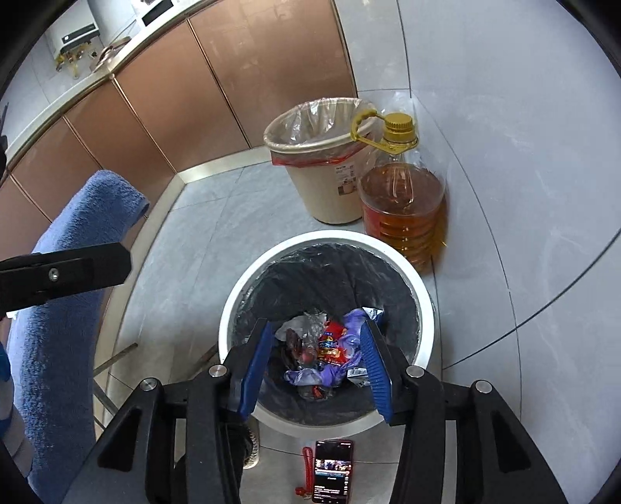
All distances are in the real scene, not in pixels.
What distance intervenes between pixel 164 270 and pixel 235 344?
0.679 metres

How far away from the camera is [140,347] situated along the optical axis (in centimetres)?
61.0

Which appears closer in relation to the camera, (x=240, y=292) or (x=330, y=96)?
(x=240, y=292)

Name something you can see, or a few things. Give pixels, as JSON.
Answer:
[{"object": "white bin", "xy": [229, 341]}]

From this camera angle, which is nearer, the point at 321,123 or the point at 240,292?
the point at 240,292

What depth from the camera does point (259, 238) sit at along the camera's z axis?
27.87 inches

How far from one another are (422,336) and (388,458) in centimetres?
32.6

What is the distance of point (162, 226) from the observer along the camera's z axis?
92.2cm

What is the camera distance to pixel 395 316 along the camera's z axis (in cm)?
31.1

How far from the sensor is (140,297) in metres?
0.730

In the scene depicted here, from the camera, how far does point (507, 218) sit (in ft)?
0.555

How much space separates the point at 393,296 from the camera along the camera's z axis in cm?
29.8

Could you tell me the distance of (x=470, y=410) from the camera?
55 millimetres

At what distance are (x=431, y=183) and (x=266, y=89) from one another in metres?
0.652

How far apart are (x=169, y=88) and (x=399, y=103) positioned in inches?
32.52

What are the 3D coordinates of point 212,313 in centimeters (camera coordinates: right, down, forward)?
(-28.7, 13.6, 61.2)

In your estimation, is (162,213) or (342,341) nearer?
(342,341)

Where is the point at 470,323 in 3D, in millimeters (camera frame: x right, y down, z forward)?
(215, 84, 276)
